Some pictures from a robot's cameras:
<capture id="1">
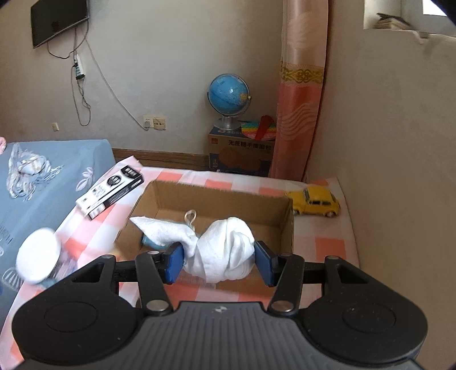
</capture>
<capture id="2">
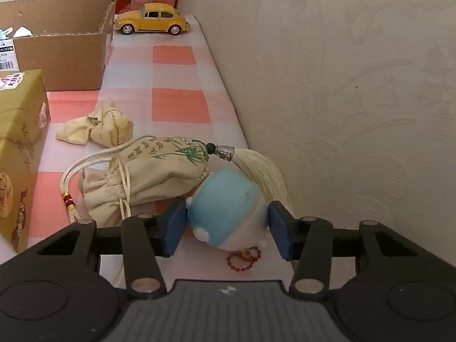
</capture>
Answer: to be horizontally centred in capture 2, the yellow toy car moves right.
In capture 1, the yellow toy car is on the right.
